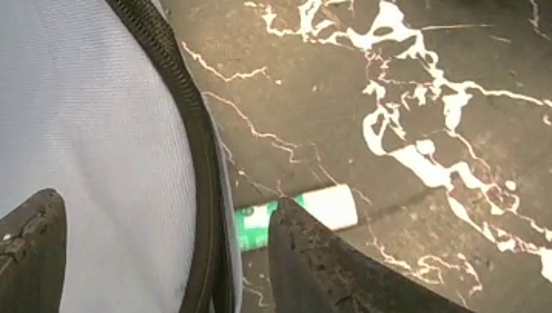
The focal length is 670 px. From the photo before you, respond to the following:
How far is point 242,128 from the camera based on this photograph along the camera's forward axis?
0.329 metres

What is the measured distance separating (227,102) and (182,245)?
118 mm

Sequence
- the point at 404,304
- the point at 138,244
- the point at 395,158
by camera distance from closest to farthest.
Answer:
the point at 404,304 < the point at 138,244 < the point at 395,158

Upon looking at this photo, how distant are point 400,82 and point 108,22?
16.2cm

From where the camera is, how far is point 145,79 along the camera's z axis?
0.218 meters

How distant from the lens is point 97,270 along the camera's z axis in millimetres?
246

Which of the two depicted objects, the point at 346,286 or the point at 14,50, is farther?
the point at 14,50

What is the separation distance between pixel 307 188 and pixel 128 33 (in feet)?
0.463

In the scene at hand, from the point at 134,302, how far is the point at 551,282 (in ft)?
0.668

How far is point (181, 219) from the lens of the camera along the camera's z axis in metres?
0.224

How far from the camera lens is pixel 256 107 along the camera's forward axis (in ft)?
1.082

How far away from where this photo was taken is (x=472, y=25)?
13.25 inches

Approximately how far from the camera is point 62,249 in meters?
0.139

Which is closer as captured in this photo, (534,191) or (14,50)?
(14,50)

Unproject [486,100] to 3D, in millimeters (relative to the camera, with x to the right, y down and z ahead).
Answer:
(99, -27, 336)

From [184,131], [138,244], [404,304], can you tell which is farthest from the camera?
[138,244]

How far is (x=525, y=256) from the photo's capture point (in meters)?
0.337

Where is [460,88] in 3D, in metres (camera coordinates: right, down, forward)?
(0.087, -0.033, 0.336)

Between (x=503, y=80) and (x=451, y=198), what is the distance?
6.2cm

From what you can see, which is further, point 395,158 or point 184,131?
point 395,158

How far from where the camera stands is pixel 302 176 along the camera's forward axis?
331 millimetres

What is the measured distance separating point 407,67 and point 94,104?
0.166 metres

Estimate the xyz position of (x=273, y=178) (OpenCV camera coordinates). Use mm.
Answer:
(-2, 10, 330)
